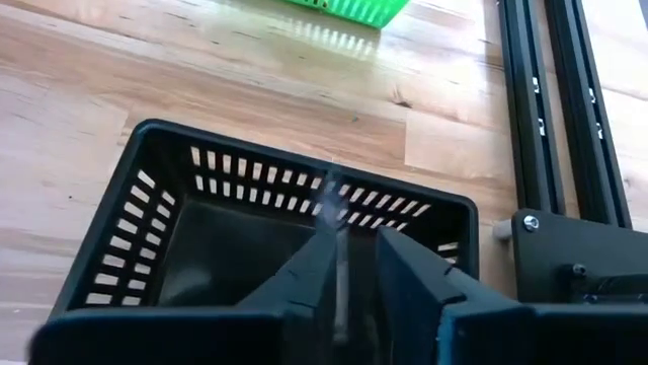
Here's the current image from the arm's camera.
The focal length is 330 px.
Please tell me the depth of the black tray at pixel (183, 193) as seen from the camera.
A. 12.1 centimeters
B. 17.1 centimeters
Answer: B
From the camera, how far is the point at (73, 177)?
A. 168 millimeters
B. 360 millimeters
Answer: A
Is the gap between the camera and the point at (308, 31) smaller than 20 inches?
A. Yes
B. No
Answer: A
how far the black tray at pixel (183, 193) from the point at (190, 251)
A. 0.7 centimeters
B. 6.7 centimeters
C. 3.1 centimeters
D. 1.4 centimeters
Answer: C
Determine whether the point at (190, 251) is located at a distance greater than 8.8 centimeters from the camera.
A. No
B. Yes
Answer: B
